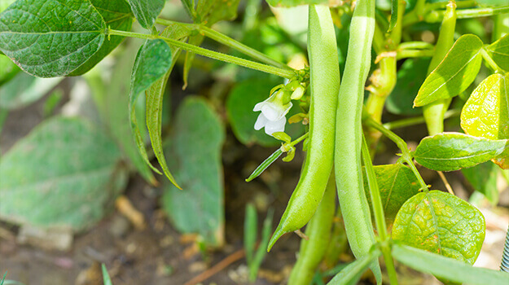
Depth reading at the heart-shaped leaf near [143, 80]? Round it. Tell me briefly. 23 centimeters from the camera.
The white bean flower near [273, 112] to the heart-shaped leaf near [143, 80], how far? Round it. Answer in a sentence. It comes to 6 centimeters.
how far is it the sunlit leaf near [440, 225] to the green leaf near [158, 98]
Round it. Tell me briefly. Straight line: 15 centimeters.
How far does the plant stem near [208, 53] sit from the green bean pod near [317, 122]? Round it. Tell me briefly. Roughly 6 centimeters.
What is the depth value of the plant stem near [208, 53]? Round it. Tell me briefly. Depth: 25 centimeters.
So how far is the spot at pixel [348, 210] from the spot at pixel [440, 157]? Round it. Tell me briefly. Looks like 5 centimeters.
